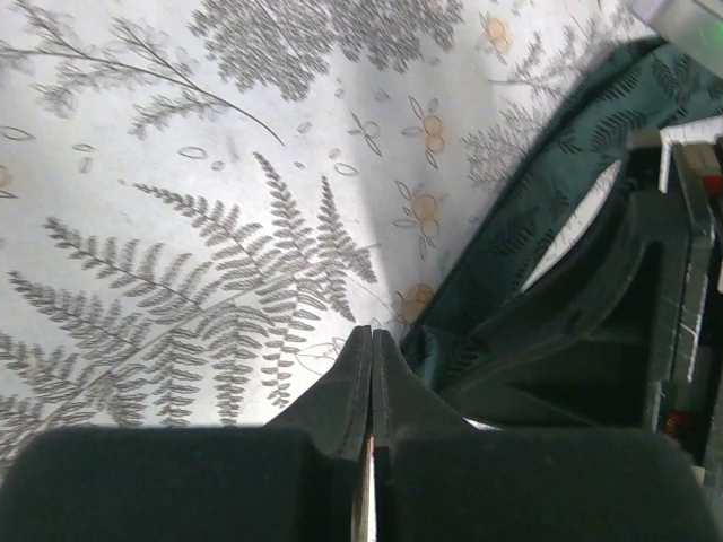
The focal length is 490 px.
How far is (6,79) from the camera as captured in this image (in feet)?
0.50

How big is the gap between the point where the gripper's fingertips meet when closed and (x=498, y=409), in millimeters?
68

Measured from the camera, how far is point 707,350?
130 millimetres

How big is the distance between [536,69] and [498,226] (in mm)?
87

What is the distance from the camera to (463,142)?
227 millimetres

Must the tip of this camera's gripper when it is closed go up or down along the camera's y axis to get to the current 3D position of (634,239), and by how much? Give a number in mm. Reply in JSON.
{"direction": "up", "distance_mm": 28}

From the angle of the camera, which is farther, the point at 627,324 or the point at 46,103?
the point at 46,103

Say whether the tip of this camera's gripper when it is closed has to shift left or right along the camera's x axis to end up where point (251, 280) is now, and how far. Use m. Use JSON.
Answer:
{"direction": "left", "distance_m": 0.046}

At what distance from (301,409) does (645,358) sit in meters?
0.11

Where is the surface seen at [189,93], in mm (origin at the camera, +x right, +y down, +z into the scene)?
(-61, -63, 174)

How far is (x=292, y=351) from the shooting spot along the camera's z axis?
0.20 meters

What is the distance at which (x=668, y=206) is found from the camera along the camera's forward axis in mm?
118

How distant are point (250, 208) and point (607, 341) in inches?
5.15

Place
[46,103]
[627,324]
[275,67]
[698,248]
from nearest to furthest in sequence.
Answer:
[698,248]
[627,324]
[46,103]
[275,67]

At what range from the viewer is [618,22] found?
0.877 feet

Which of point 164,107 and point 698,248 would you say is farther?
point 164,107

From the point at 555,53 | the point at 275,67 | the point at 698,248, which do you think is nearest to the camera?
the point at 698,248

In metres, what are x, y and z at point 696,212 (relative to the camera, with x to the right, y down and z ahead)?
(0.080, -0.014, 0.111)

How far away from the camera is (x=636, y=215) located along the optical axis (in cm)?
11.9

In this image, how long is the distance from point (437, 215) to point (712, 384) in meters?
0.13

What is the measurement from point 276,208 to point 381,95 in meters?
0.07

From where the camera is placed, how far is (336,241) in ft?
0.66

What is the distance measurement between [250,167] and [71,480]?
16.3cm

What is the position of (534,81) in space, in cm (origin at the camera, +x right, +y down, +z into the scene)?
(8.8, -9.6, 24.3)

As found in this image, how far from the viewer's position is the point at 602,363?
0.501ft

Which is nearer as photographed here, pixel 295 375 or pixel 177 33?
pixel 177 33

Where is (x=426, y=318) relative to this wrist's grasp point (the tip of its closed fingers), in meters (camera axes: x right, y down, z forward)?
(0.025, 0.001, 0.068)
